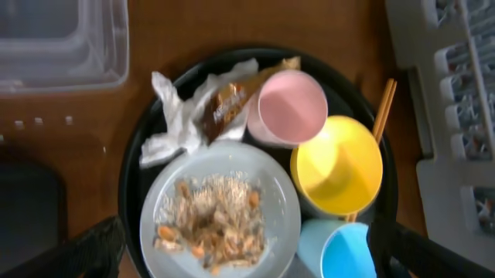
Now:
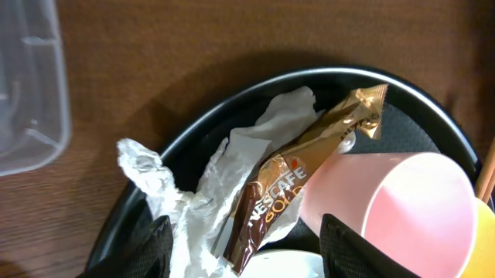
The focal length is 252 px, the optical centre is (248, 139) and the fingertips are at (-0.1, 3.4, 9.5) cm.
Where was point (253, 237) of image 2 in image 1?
[217, 125]
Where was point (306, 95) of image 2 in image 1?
[253, 62]
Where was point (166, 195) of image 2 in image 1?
[172, 98]
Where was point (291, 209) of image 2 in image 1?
[240, 118]
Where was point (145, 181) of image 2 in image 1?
[163, 91]
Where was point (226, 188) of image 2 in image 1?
[202, 96]
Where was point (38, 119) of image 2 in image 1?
[114, 64]
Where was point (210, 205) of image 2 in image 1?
[194, 104]
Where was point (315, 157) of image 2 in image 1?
[250, 85]
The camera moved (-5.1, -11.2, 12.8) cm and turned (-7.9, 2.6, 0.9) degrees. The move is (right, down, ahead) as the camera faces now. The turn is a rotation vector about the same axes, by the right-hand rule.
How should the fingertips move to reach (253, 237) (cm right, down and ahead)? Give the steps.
In image 1: (217, 125)
Lens distortion: small
With the camera's turn undone = (217, 125) rotated by (7.9, -2.6, -0.9) degrees = (204, 90)
Disparity in y = 90 - 237 = -147 px
Pixels from centre = 90 - 139 = -49 px
Depth = (focal length * move down - pixels from centre * move ahead) / disparity = (252 * (-11.2) - (-49) * 12.8) / (-147) = (-2822.4 - (-627.2)) / (-147) = -2195.2 / (-147) = 14.9 cm
Right of the camera = (x - centre x) * depth / focal length = (253 - 248) * 14.9 / 252 = 0.3 cm
Down from the camera = (y - centre y) * depth / focal length = (237 - 139) * 14.9 / 252 = 5.8 cm
Offset = (right, down, depth) - fingertips = (0.3, 5.8, 14.9) - (-0.1, 3.4, 9.5) = (0.4, 2.4, 5.4) cm
Would closing now pinch that exact spot? no
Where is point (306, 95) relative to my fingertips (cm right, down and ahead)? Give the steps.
In image 1: (253, 62)
Lens distortion: small
With the camera's turn undone = (253, 62) rotated by (7.9, -2.6, -0.9) degrees = (240, 22)
Disparity in y = 22 - 95 = -73 px
Pixels from centre = 22 - 139 = -117 px
Depth = (focal length * move down - pixels from centre * move ahead) / disparity = (252 * (-11.2) - (-117) * 12.8) / (-73) = (-2822.4 - (-1497.6)) / (-73) = -1324.8 / (-73) = 18.1 cm
Right of the camera = (x - centre x) * depth / focal length = (306 - 248) * 18.1 / 252 = 4.2 cm
Down from the camera = (y - centre y) * depth / focal length = (95 - 139) * 18.1 / 252 = -3.2 cm
Offset = (right, down, depth) - fingertips = (4.2, -3.2, 18.1) - (-0.1, 3.4, 9.5) = (4.3, -6.6, 8.6) cm
Would closing now pinch that exact spot? no
